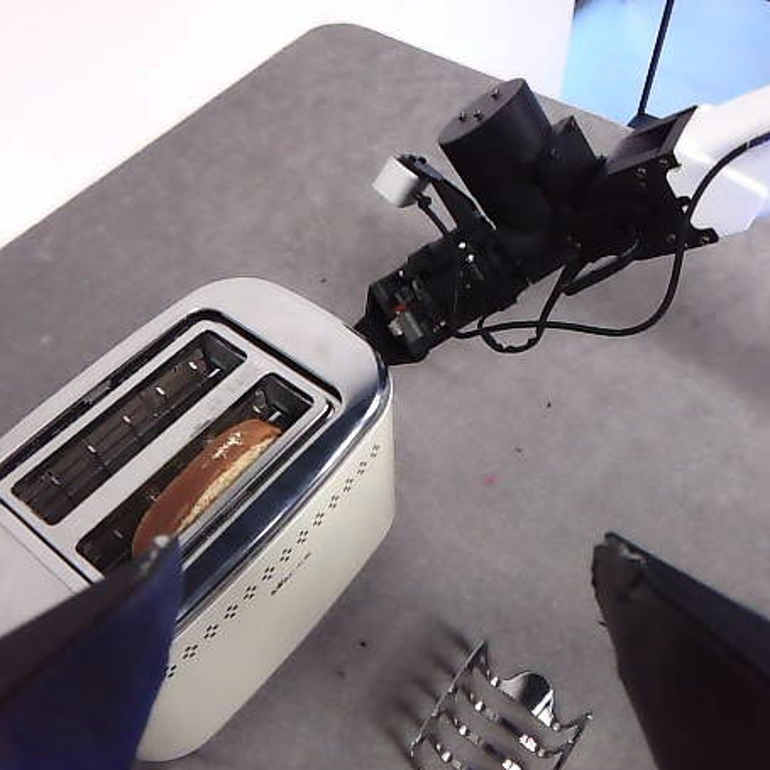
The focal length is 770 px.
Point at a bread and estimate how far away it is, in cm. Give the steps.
Position in the image: (209, 489)
Opposite edges: (132, 550), (262, 420)
Span in the image = sqrt((262 - 132)**2 + (550 - 420)**2) = 184 px
Real span ~ 9.6 cm
Distance = focal length * real span / span in the image = 770 * 9.6 / 184 = 40.2 cm
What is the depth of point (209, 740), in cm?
49.6
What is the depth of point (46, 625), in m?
0.098
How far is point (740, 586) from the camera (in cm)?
54.5
